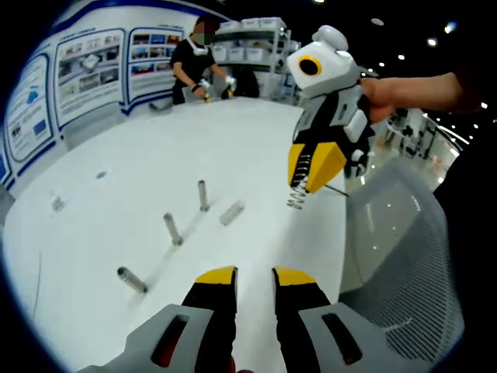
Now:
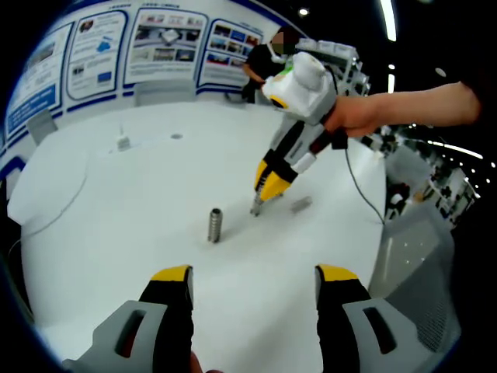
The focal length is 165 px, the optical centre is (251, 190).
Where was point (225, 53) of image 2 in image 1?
[148, 60]
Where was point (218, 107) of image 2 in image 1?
[145, 121]
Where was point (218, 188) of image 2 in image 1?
[139, 226]
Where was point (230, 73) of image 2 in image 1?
[157, 79]
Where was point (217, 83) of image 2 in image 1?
[146, 93]
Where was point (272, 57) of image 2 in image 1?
[195, 51]
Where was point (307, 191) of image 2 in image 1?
[240, 191]
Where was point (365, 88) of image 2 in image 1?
hidden
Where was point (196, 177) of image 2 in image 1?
[118, 220]
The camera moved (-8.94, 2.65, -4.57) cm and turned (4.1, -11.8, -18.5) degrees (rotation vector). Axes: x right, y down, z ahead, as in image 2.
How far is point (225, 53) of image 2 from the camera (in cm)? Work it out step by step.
Match in image 1: (148, 60)
Lens distortion: too large to triangulate
Depth by eye ≈ 171.8 cm
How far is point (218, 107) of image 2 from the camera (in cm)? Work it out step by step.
Match in image 1: (145, 121)
Lens distortion: too large to triangulate
Depth by eye ≈ 89.7 cm
